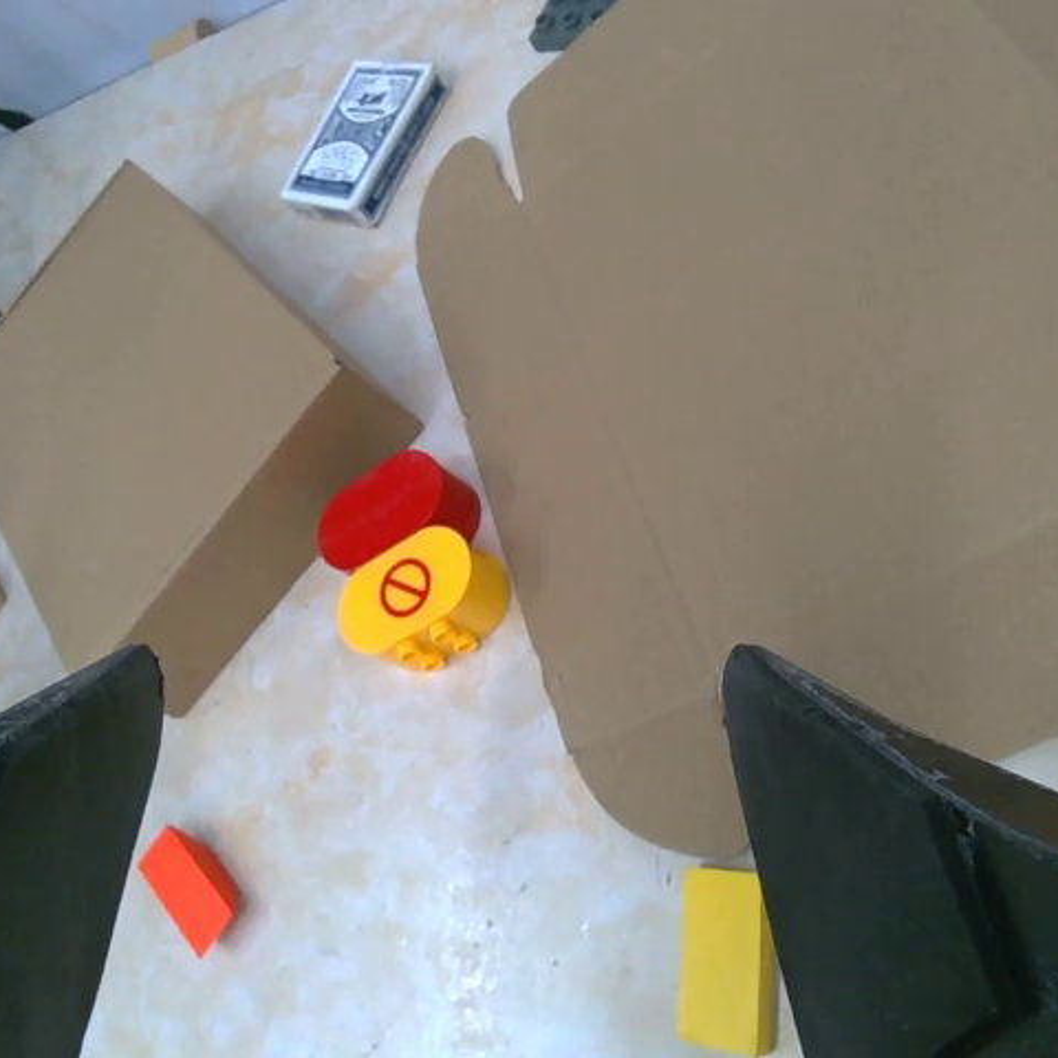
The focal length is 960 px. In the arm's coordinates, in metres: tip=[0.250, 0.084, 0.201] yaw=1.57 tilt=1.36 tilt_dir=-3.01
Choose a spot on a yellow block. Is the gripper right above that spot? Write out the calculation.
Yellow block: at (424, 596)
Where the gripper would land: (774, 831)
Error right in the picture ≈ -0.110 m
Error up in the picture ≈ 0.091 m
Picture right, in the arm's axes = (cos(yaw), sin(yaw)) = (cos(1.57), sin(1.57)) = (0.001, 1.000)
Picture up, in the arm's axes = (-sin(yaw), cos(yaw)) = (-1.000, 0.001)
Move = error right * picture right + error up * picture up = -0.110 * (0.001, 1.000) + 0.091 * (-1.000, 0.001) = (-0.091, -0.110) m
New position = tip + move = (0.250, 0.084) + (-0.091, -0.110) = (0.159, -0.026) m
Length of the move = sqrt((-0.091)^2 + (-0.110)^2) = 0.143 m
Lined up (within 0.02 m)? 0.143 >= 0.02, so no
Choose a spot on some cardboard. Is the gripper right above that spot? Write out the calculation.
Cardboard: at (911, 309)
Where the gripper would land: (774, 831)
Error right in the picture ≈ 0.074 m
Error up in the picture ≈ 0.168 m
Picture right, in the arm's axes = (cos(yaw), sin(yaw)) = (cos(1.57), sin(1.57)) = (0.001, 1.000)
Picture up, in the arm's axes = (-sin(yaw), cos(yaw)) = (-1.000, 0.001)
Move = error right * picture right + error up * picture up = 0.074 * (0.001, 1.000) + 0.168 * (-1.000, 0.001) = (-0.168, 0.074) m
New position = tip + move = (0.250, 0.084) + (-0.168, 0.074) = (0.082, 0.158) m
Length of the move = sqrt((-0.168)^2 + 0.074^2) = 0.184 m
Lined up (within 0.02 m)? 0.184 >= 0.02, so no
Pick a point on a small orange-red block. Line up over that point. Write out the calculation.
Small orange-red block: at (184, 871)
Where the gripper would land: (774, 831)
Error right in the picture ≈ -0.243 m
Error up in the picture ≈ 0.002 m
Picture right, in the arm's axes = (cos(yaw), sin(yaw)) = (cos(1.57), sin(1.57)) = (0.001, 1.000)
Picture up, in the arm's axes = (-sin(yaw), cos(yaw)) = (-1.000, 0.001)
Move = error right * picture right + error up * picture up = -0.243 * (0.001, 1.000) + 0.002 * (-1.000, 0.001) = (-0.002, -0.243) m
New position = tip + move = (0.250, 0.084) + (-0.002, -0.243) = (0.248, -0.159) m
Length of the move = sqrt((-0.002)^2 + (-0.243)^2) = 0.243 m
Lined up before moving (within 0.02 m)? 0.243 >= 0.02, so no
